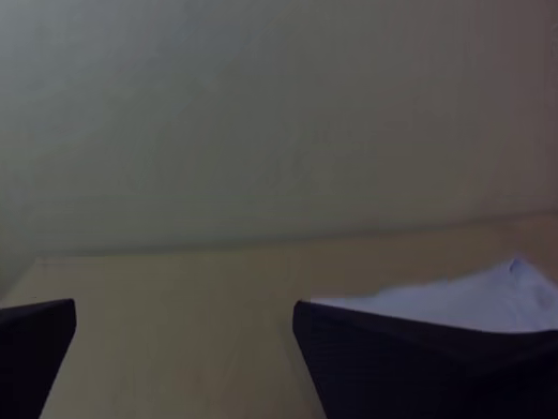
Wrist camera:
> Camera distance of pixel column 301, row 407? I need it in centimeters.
approximately 25.6 cm
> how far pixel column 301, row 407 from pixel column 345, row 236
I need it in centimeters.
approximately 42.1 cm
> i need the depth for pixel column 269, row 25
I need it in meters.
approximately 0.528 m
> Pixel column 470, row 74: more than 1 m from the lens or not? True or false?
false
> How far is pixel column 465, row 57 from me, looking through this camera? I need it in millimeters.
approximately 630 mm
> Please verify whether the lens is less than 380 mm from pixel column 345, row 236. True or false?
false
